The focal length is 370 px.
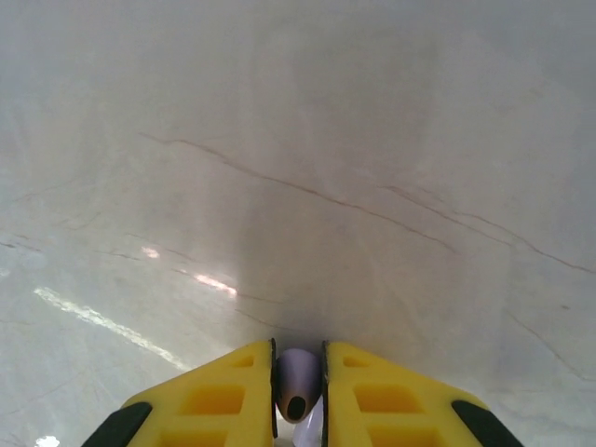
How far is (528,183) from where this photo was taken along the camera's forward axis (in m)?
0.072

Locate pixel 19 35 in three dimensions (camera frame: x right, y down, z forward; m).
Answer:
(-0.058, -0.040, 0.077)

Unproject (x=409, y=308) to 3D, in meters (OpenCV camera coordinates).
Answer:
(0.027, 0.020, 0.086)

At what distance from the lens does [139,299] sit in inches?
3.82

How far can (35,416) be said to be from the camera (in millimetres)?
121

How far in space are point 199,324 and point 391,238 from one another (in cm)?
5.4

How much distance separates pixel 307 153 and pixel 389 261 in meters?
0.030

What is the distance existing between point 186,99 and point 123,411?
0.060 m

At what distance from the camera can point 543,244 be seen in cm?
7.6

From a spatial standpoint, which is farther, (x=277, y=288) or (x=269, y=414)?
(x=277, y=288)

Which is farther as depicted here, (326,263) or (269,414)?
(326,263)

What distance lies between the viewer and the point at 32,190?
9.0 cm

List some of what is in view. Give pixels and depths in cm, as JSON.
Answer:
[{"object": "bench", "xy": [298, 140], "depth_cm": 7.6}, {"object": "earbud", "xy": [299, 391], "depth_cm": 7.9}]

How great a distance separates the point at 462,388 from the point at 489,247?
0.128ft

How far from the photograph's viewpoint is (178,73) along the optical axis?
75 millimetres

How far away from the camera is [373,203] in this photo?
78 mm

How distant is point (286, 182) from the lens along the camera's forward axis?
80 mm
